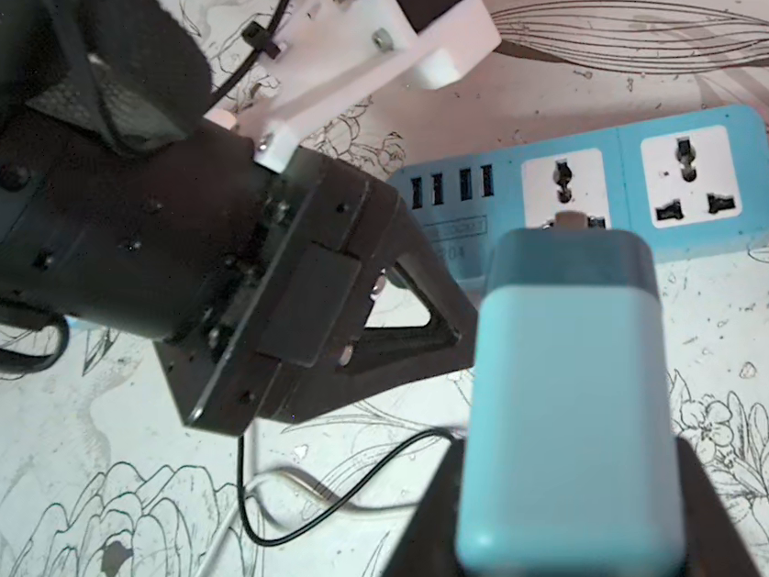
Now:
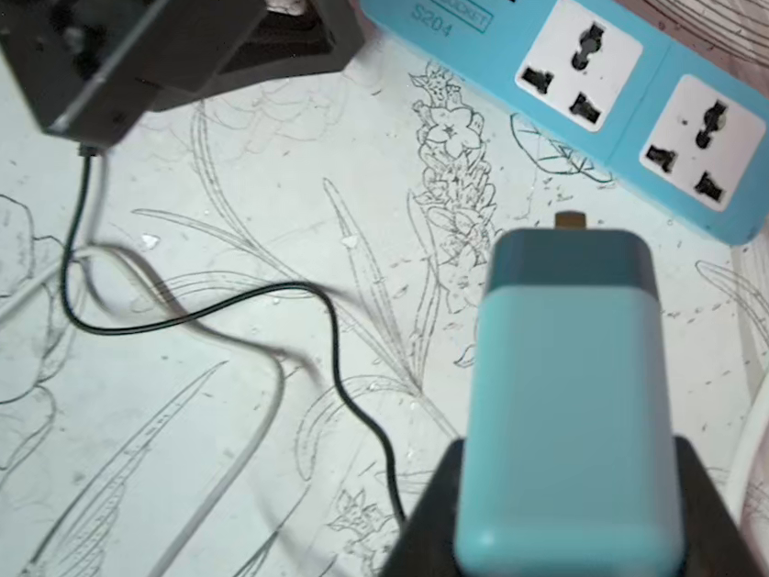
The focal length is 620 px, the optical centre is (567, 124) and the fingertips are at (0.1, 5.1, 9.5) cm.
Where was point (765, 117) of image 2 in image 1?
[721, 122]
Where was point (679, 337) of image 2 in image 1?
[763, 325]
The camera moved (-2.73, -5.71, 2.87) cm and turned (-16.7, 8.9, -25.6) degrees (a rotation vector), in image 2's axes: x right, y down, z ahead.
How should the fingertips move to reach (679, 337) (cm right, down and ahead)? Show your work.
In image 1: (763, 325)
Lens distortion: small
With the camera's turn undone = (763, 325) rotated by (16.7, -8.9, 25.6) degrees = (597, 178)
Parallax in y = 178 - 337 = -159 px
Pixels from centre = 178 - 124 = 54 px
Depth = (focal length * move down - pixels from centre * move ahead) / parallax = (620 * (-5.71) - 54 * 2.87) / (-159) = (-3540.2 - 154.98) / (-159) = -3695.18 / (-159) = 23.2 cm
Right of the camera ≈ 4.2 cm
Down from the camera ≈ 7.5 cm
From the fingertips = (right, down, depth) - fingertips = (4.2, 7.5, 23.2) - (0.1, 5.1, 9.5) = (4.1, 2.4, 13.7) cm
Is that point where the fingertips would close? no
